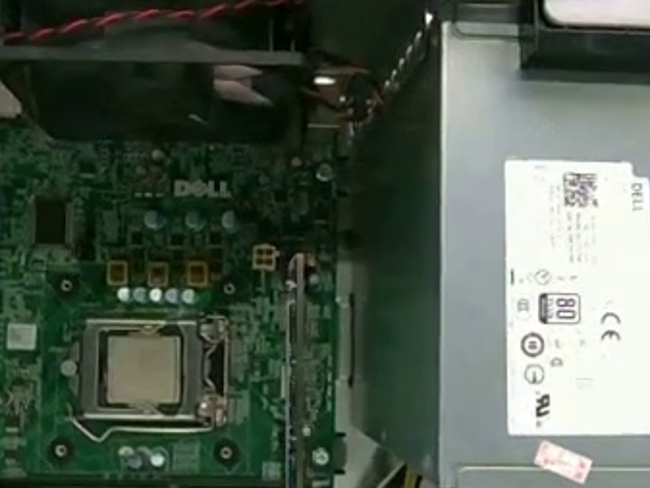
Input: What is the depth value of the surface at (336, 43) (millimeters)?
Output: 263
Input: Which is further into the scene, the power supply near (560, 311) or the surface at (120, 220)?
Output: surface at (120, 220)
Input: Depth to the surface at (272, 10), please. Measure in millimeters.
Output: 221
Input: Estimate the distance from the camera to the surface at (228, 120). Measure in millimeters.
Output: 285
